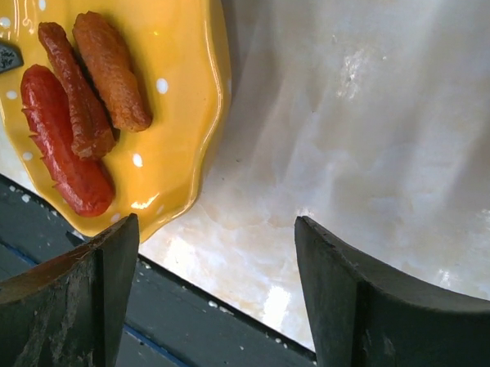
- Suppose a hand presses on the camera-view left side of the curved sausage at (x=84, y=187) and shoves it sideways; will the curved sausage go away from the gripper or toward the gripper?
- toward the gripper
- If I nudge the curved sausage horizontally to decrease its separation from the gripper, does it move left or right?
- right
